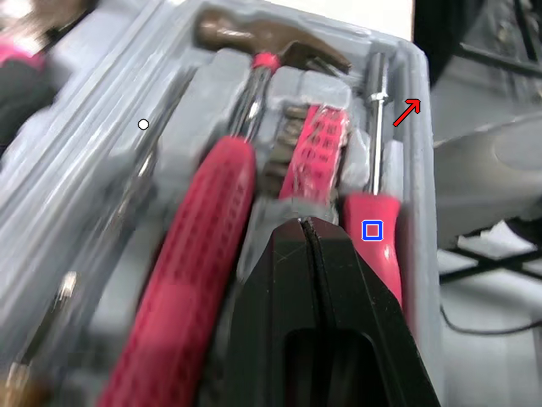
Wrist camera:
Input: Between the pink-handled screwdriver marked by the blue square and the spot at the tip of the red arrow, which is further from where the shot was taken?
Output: The spot at the tip of the red arrow, by depth.
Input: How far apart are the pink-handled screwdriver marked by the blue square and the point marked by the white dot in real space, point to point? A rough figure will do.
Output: I'd say 9 cm.
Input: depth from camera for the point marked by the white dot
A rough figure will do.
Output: Depth: 12 cm.
